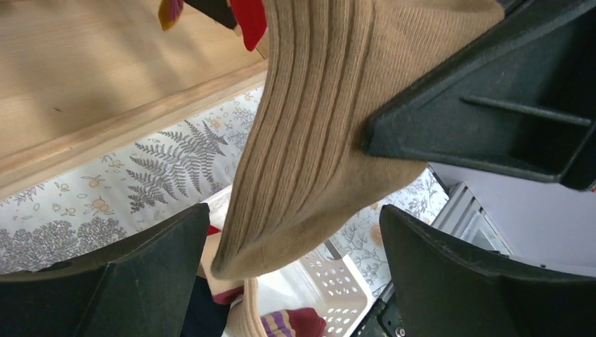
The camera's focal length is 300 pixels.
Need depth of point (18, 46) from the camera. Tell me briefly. 347 mm, roughly.
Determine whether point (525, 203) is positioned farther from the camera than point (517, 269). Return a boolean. true
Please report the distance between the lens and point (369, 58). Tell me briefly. I'd say 94 mm.
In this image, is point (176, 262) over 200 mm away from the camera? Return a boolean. false
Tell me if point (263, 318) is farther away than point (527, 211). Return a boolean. false
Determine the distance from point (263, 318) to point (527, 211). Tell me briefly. Straight line: 604 mm.
